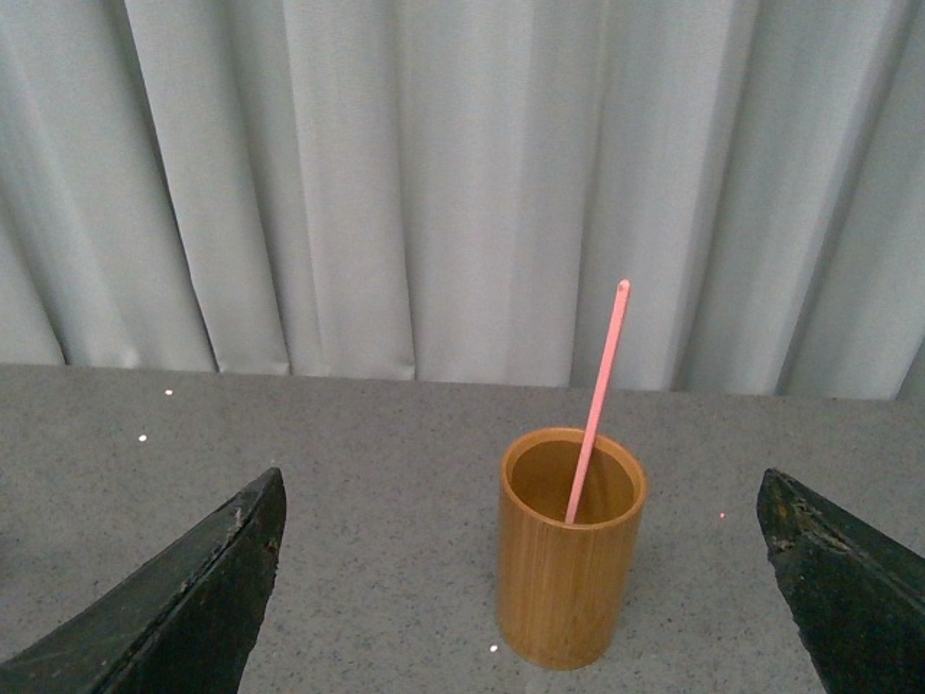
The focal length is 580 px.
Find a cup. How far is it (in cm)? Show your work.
Location: (564, 571)
Edges: (499, 546), (632, 551)
Size in pixels = √((632 − 499)² + (551 − 546)²) = 133 px
True size ≈ 7.5 cm
Distance from the camera = focal length × true size ÷ size in pixels = 580 × 7.5 ÷ 133 = 32.7 cm
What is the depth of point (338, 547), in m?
0.44
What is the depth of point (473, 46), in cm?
47.9
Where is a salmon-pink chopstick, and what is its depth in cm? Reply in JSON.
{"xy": [622, 300], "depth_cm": 33.8}
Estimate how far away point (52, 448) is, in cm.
54.1
